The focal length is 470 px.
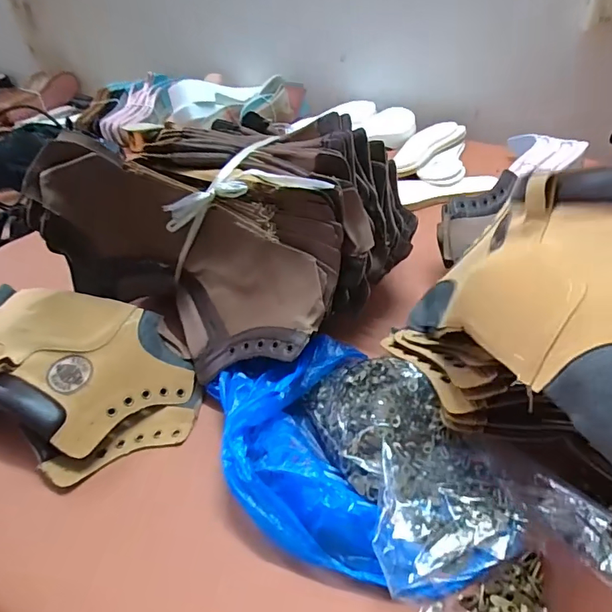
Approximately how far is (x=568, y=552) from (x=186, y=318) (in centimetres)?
40.0

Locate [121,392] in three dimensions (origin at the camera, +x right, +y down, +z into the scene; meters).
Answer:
(-0.174, 0.081, 0.443)

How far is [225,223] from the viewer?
0.475m

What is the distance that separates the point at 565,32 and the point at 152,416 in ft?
2.903

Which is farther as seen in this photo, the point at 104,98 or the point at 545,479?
the point at 104,98

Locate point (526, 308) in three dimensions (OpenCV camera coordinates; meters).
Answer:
(0.134, 0.001, 0.286)

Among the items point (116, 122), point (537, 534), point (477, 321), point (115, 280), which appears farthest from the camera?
point (116, 122)

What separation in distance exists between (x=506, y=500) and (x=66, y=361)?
0.406 m

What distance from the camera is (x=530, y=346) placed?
0.272 m

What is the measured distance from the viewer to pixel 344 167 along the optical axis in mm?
455

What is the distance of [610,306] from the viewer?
0.812 ft

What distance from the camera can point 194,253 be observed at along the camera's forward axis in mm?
513

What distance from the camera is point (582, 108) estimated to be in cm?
82.4

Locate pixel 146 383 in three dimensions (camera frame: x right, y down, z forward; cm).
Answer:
(-15.4, 7.5, 45.5)

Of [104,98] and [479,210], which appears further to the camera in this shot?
[104,98]

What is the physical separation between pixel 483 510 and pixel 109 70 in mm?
1543

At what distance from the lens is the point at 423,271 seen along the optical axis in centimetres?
61.2

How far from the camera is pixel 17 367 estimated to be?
17.84 inches

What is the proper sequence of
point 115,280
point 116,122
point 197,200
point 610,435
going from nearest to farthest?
point 610,435 → point 197,200 → point 115,280 → point 116,122

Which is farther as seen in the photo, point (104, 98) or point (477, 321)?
point (104, 98)

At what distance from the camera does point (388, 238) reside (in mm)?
482

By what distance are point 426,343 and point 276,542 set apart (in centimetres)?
21.6
